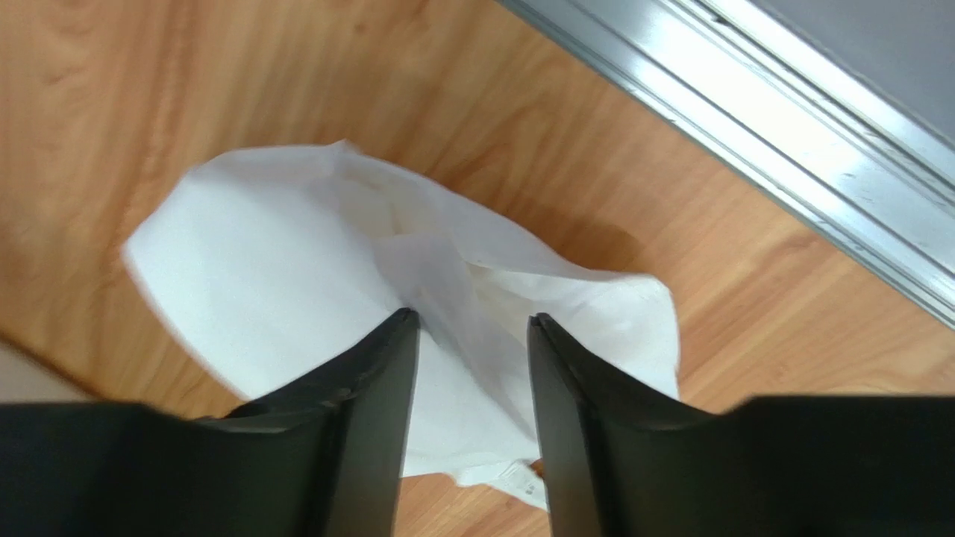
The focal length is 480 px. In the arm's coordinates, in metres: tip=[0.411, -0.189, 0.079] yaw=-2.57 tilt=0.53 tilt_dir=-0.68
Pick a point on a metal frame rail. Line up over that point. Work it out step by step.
Metal frame rail: at (785, 168)
Spot straight below the gripper: (485, 282)
Error right in the picture ≈ 0.105 m
Error up in the picture ≈ 0.039 m
Picture right, in the arm's axes = (cos(yaw), sin(yaw)) = (cos(-2.57), sin(-2.57)) = (-0.841, -0.541)
Picture up, in the arm's axes = (-sin(yaw), cos(yaw)) = (0.541, -0.841)
Move = error right · picture right + error up · picture up = 0.105 · (-0.841, -0.541) + 0.039 · (0.541, -0.841) = (-0.067, -0.090) m
New position = tip + move = (0.411, -0.189) + (-0.067, -0.090) = (0.344, -0.279) m
Length of the move = √((-0.067)² + (-0.090)²) = 0.112 m
Lined up before the move (within 0.02 m)? 0.112 ≥ 0.02, so no
